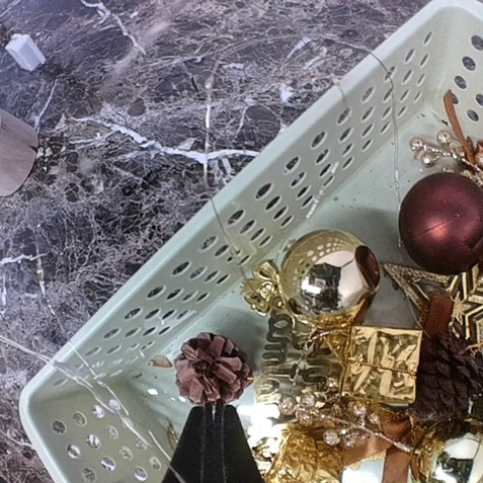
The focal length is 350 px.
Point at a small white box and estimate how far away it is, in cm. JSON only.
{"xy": [23, 50], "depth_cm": 28.6}
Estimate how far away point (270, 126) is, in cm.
20.9
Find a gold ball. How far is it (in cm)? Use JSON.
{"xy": [329, 275], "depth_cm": 14.4}
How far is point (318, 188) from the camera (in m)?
0.17
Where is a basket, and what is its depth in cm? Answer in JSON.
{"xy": [102, 425], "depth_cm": 17.1}
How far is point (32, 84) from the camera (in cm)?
31.4
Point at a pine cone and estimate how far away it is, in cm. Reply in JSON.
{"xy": [451, 375], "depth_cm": 11.9}
